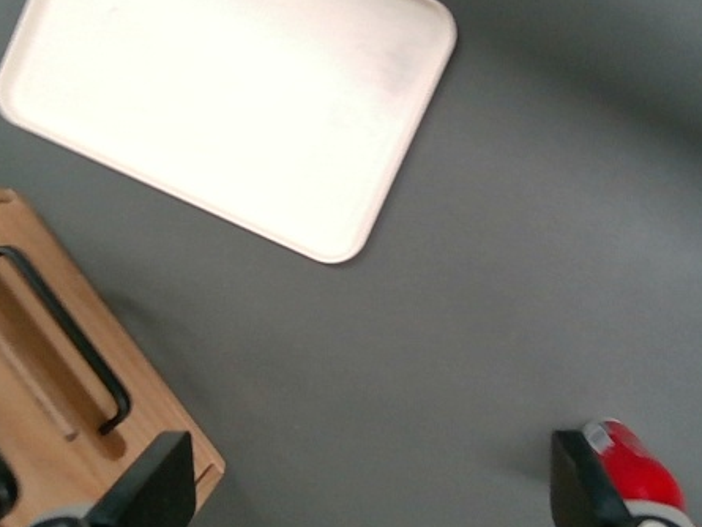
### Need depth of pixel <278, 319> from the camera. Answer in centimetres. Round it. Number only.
60

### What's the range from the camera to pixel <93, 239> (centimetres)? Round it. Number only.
61

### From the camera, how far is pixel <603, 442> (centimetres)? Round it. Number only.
55

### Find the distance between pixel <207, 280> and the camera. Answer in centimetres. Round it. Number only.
60

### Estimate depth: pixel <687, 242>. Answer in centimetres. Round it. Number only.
56

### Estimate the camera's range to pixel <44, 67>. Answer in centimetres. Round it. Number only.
59

